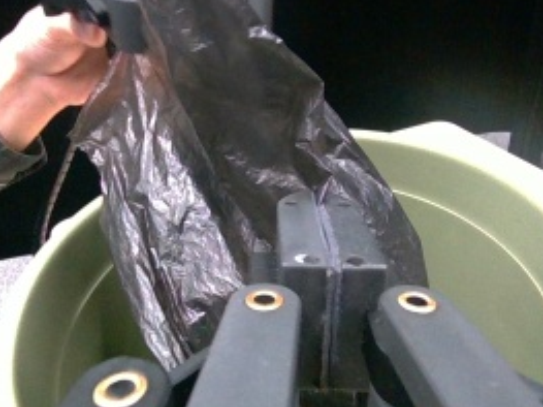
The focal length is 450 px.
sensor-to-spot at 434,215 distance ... 24 centimeters
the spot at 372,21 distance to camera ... 126 centimeters
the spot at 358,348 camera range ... 8 centimeters
